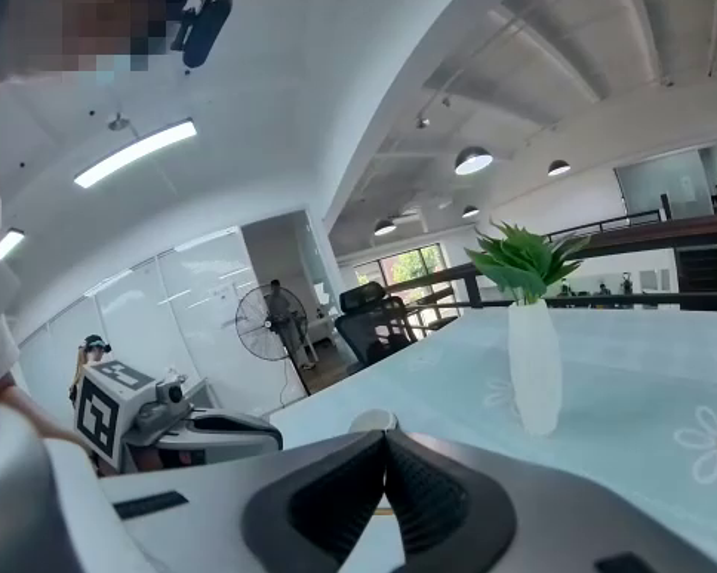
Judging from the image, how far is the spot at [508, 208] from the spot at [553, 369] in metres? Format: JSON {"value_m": 6.55}
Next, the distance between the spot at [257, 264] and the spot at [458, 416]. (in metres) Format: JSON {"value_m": 4.06}
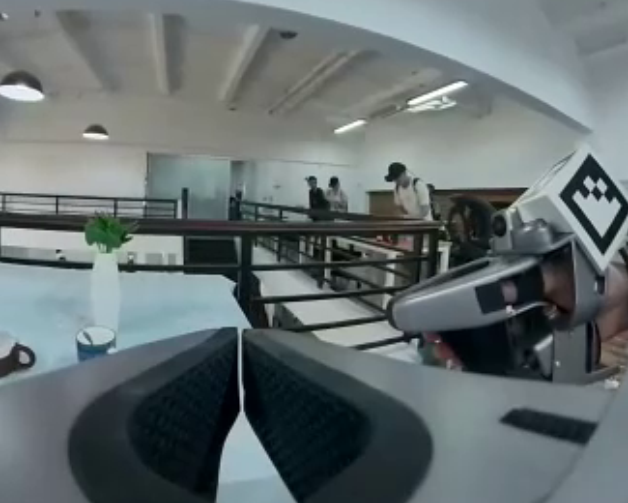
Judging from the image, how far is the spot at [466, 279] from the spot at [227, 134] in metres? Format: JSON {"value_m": 5.60}
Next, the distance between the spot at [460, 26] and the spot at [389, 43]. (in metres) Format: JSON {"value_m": 0.79}
